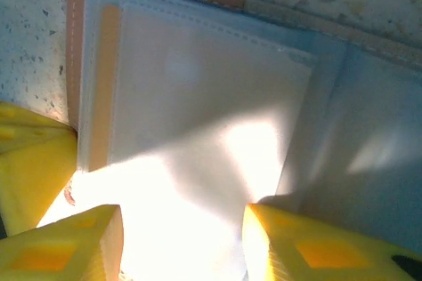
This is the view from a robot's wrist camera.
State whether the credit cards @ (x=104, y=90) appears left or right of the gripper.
left
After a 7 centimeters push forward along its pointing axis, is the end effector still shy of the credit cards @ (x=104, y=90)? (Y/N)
N
